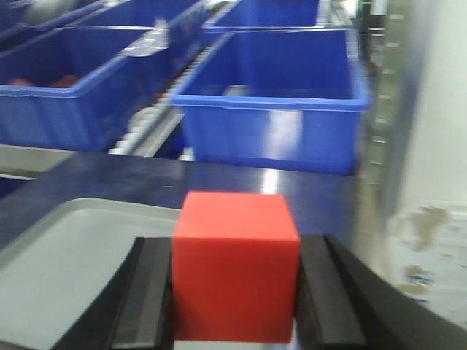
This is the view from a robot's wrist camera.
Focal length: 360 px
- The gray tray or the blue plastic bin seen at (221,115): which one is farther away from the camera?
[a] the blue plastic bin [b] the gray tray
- [a]
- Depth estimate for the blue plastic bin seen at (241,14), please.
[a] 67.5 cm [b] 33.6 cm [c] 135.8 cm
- [c]
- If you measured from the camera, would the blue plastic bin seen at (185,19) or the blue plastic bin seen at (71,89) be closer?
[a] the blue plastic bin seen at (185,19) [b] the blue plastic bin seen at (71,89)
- [b]
